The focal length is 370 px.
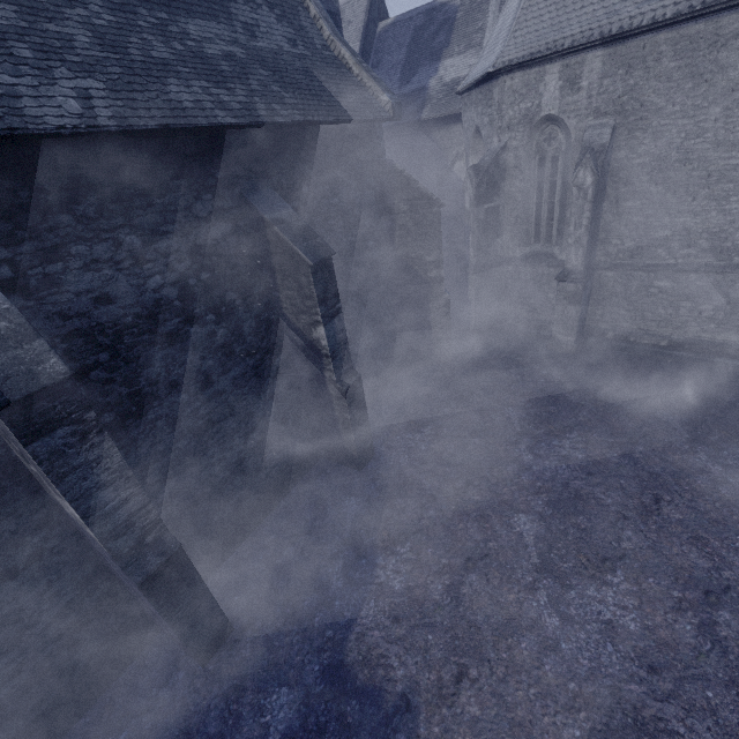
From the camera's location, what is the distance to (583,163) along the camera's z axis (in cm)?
909

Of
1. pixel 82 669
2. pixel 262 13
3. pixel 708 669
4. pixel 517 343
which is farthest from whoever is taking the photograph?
pixel 517 343

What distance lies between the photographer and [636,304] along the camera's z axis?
10.7 meters

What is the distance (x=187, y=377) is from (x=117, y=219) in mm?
2342

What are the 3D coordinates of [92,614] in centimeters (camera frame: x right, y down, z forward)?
(-386, 342, 516)

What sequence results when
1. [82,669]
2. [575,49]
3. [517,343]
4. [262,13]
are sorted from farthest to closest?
[517,343] > [575,49] > [262,13] > [82,669]

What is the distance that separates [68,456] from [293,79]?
724cm

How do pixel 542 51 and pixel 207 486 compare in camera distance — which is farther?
pixel 542 51

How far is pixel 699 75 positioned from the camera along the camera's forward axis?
8031mm

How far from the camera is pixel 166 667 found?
5.61m

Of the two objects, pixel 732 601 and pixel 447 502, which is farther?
pixel 447 502

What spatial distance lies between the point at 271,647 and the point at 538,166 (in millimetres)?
13374

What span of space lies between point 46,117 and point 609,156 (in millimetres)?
11409

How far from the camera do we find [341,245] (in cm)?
858

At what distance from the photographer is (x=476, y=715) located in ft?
15.1

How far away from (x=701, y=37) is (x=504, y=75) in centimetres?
431

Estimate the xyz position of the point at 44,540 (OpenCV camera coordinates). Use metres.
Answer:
(-4.01, 2.12, 4.56)

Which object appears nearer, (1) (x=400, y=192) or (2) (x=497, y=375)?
(1) (x=400, y=192)

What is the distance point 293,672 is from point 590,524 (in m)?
5.37

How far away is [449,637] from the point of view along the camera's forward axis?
17.6 ft

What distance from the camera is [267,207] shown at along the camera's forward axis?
249 inches

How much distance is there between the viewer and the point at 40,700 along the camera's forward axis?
4773 millimetres

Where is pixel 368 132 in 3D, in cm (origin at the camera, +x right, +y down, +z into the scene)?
(-1, -568, 884)
